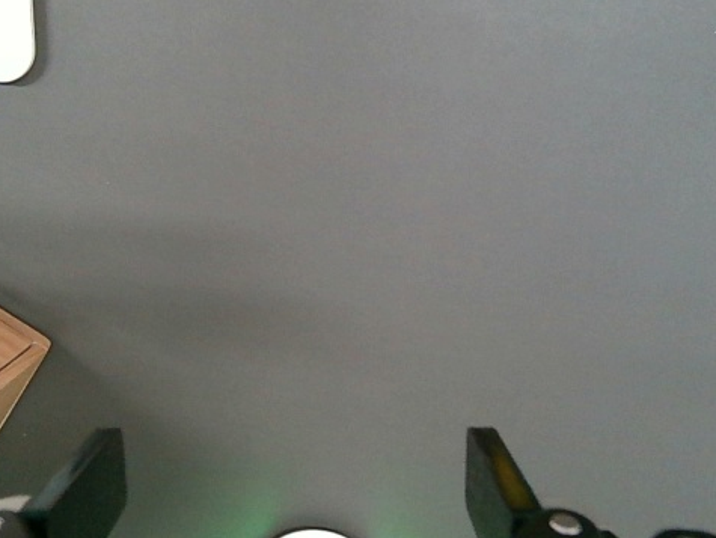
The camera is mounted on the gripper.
The spot at (195, 145) sits 55.6cm from the camera.
The spot at (223, 186) sits 57.0cm from the camera.
The spot at (489, 489) sits 11.9cm from the camera.
The spot at (564, 537) sits 9.5cm from the camera.
The spot at (385, 347) sits 63.0cm from the camera.
